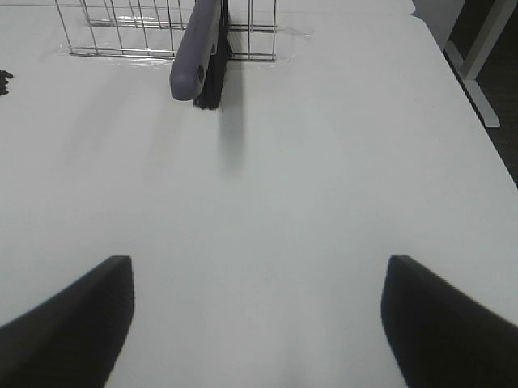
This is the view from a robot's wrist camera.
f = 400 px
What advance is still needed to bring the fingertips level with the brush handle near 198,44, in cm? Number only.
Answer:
30.3
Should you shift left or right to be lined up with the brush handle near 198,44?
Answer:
left
